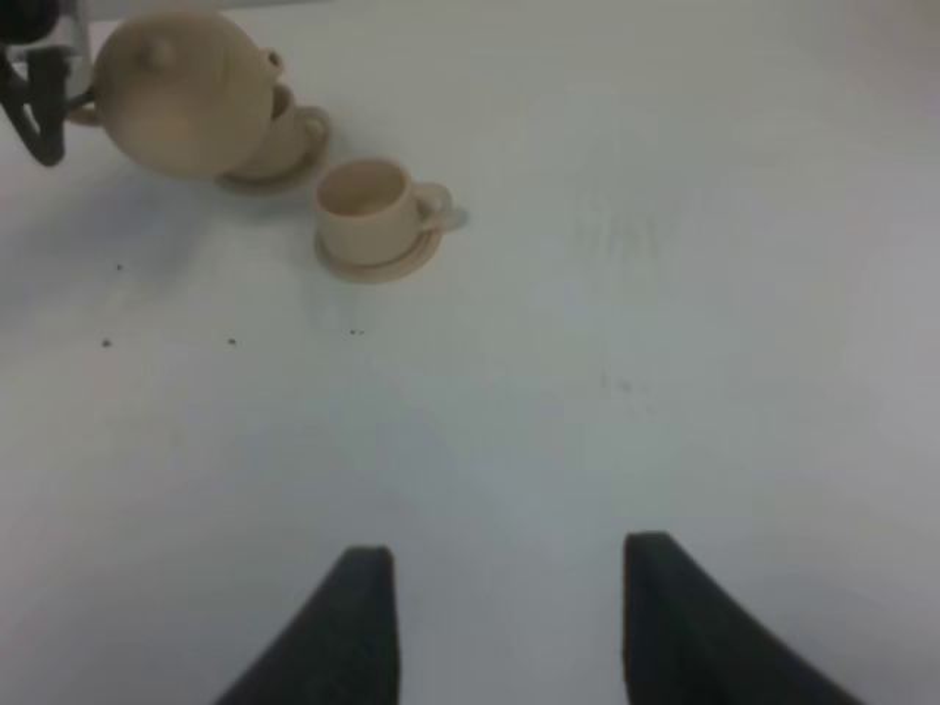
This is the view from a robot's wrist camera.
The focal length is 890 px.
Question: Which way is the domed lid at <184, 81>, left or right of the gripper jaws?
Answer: left

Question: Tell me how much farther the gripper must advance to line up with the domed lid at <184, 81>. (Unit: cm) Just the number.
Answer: 36.5

